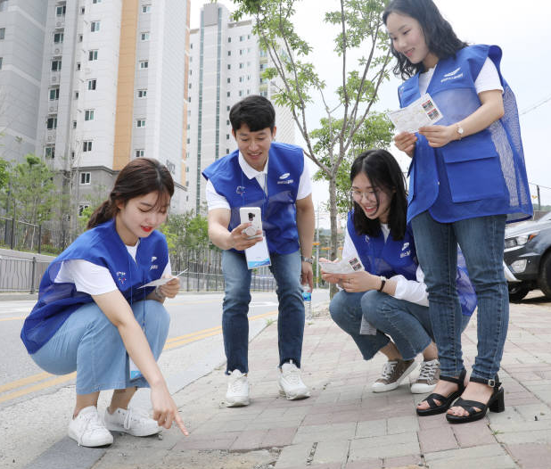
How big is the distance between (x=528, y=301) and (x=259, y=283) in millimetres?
44094

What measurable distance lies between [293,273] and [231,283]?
395mm

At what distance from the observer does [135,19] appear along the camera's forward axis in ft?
161

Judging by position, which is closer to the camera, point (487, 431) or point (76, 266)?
point (487, 431)

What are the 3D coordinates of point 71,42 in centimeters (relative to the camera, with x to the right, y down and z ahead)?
(-1695, -1599, 4610)

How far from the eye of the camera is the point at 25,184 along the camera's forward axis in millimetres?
33274

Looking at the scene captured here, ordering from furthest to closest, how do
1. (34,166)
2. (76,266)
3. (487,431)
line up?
(34,166), (76,266), (487,431)

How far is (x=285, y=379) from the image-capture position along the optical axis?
325 centimetres

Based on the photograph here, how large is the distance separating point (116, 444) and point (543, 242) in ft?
23.8

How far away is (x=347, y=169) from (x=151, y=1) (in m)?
42.7

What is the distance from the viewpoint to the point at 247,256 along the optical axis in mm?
3005

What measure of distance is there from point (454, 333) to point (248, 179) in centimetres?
146

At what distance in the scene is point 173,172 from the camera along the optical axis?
54.5m

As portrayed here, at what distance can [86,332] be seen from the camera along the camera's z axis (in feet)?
7.80

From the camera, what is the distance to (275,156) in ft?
11.0

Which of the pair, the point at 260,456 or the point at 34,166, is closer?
the point at 260,456

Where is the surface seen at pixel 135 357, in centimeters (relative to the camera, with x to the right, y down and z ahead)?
(-52, 46, 207)

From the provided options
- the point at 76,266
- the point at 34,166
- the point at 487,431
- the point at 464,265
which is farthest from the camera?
the point at 34,166

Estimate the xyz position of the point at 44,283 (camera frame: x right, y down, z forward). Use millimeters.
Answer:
(-1045, 219, 2514)

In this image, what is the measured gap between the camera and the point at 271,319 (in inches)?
347

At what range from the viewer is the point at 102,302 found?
7.48 feet

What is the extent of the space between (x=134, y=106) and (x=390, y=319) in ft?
162

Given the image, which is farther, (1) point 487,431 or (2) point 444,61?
(2) point 444,61
